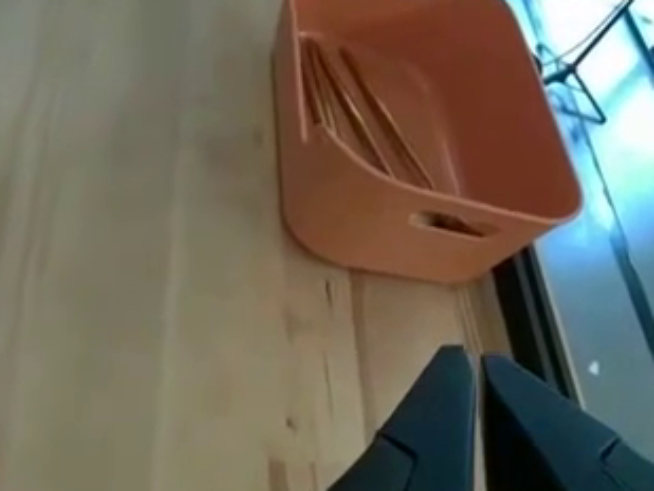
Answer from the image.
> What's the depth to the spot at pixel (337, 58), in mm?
451
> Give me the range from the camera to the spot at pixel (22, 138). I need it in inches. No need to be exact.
13
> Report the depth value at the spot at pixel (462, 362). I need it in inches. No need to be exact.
4
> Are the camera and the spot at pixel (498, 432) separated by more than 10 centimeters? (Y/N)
N
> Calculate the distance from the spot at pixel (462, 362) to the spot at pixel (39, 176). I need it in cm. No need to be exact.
26
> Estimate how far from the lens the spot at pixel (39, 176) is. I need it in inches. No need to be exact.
12
